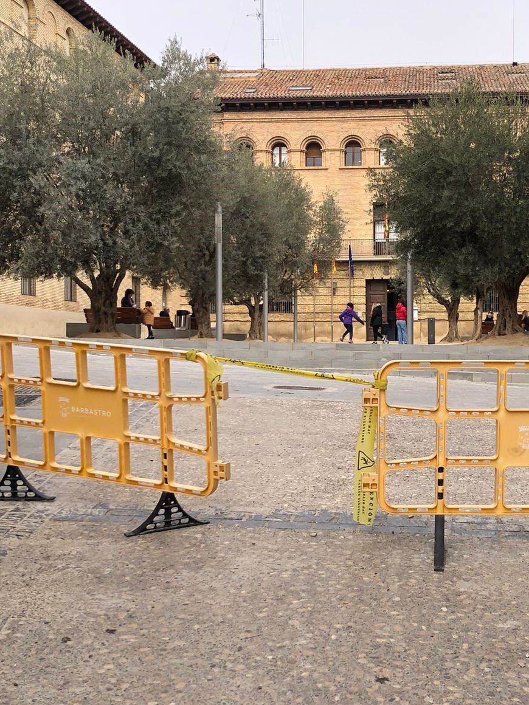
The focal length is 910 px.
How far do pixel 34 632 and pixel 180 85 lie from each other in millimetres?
20686

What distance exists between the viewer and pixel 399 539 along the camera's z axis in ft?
18.2

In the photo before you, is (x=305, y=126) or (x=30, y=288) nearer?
(x=30, y=288)

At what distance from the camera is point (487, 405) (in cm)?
1073

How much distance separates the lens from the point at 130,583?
188 inches

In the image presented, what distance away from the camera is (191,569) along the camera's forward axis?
4987 millimetres

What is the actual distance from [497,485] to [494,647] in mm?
1405

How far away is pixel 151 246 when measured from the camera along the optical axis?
23488 mm

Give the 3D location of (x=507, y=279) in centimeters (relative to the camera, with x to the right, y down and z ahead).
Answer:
(668, -200, 2451)

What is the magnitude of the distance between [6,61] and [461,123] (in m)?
12.0

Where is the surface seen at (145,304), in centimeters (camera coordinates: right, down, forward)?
(-513, -206, 3995)

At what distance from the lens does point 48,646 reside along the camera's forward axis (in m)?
3.94

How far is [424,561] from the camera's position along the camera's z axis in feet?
16.6

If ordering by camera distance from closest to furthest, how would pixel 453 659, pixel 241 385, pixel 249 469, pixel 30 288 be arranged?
pixel 453 659, pixel 249 469, pixel 241 385, pixel 30 288

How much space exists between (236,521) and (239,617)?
5.88 feet

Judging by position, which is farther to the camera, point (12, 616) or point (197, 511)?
point (197, 511)

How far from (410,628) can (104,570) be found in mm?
1804

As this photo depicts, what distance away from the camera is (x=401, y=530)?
18.9 ft

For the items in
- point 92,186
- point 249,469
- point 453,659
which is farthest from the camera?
point 92,186

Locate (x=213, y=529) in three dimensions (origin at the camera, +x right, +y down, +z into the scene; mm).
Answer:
(-321, 1130, 5822)

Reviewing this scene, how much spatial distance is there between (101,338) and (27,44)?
8.19 metres

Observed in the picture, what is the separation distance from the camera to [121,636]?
4.03m

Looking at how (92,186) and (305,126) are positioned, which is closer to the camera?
(92,186)
